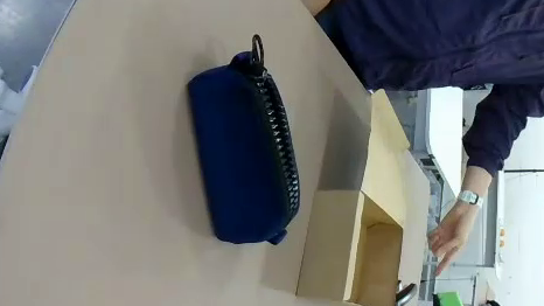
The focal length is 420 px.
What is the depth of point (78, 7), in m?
0.333
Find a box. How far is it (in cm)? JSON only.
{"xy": [353, 218], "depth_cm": 66.5}
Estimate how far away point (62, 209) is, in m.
0.333
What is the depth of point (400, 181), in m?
0.866
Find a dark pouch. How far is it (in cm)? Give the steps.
Pixel: (242, 129)
Endpoints: (229, 65), (262, 240)
Apparent size = sqrt((262 - 229)^2 + (240 - 65)^2) = 178 px
Actual size: about 20.2 cm
Depth = focal length * actual size / apparent size = 420 * 20.2 / 178 = 47.7 cm
